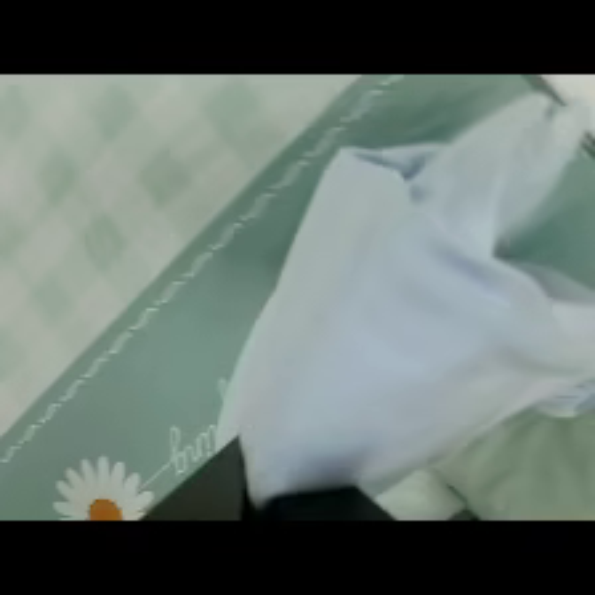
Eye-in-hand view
Point (75, 118) has a depth from the camera of 54.4 cm.
The direct distance between point (73, 383) and point (75, 118) works out to 24.3 cm.
The camera depth at point (88, 330) is 56.3 cm.
The z-distance from the camera to point (142, 474) is 55.6 cm.
